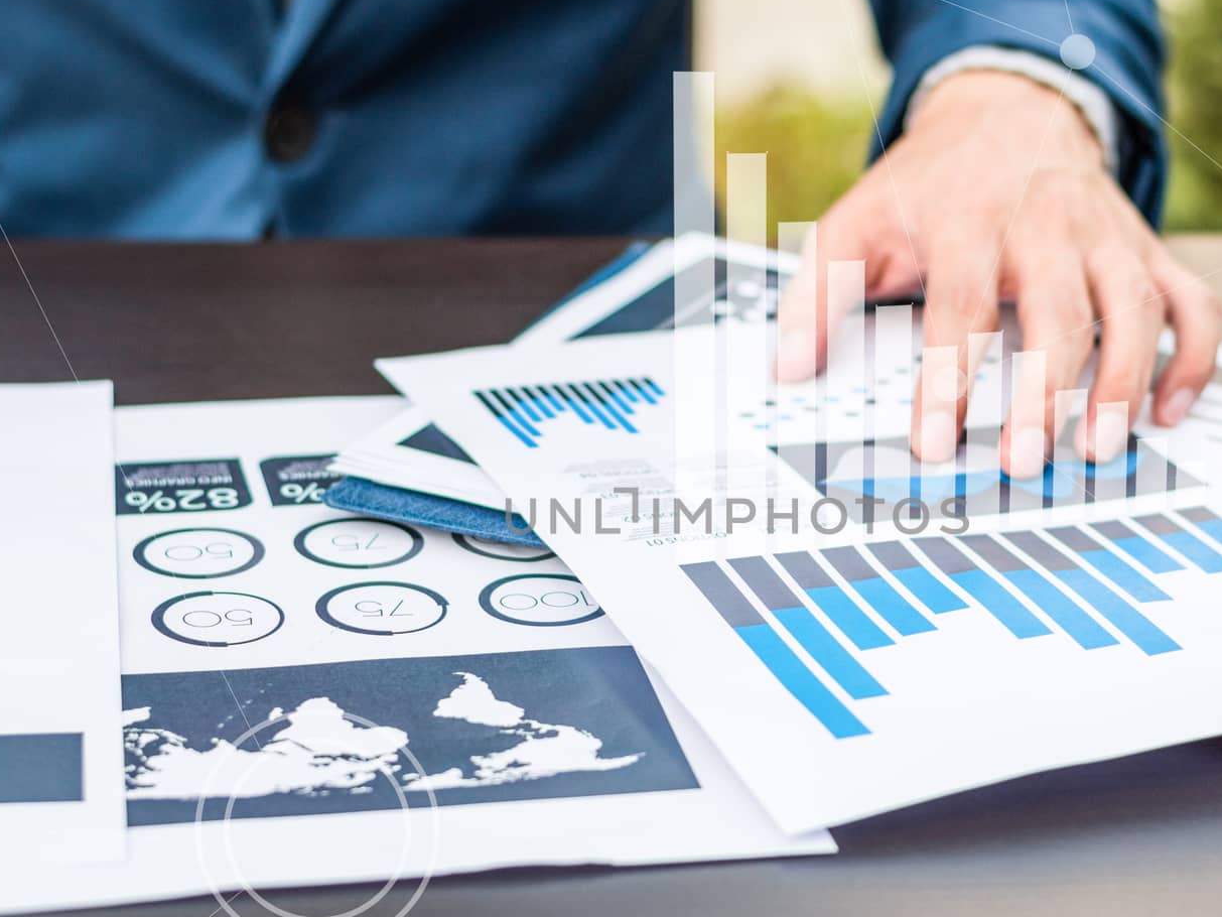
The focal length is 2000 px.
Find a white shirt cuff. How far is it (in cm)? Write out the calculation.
Position in the image: (1036, 73)
Opposite edges: (942, 59), (1117, 116)
Size in the image = √((1117 − 942)² + (116 − 59)²) = 184 px
Physical size ≈ 7.0 cm
Distance = focal length × physical size / size in the image = 2000 × 7.0 / 184 = 76.1 cm
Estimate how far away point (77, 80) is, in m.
0.805
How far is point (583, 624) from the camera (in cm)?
46.8
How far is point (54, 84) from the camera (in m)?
0.804
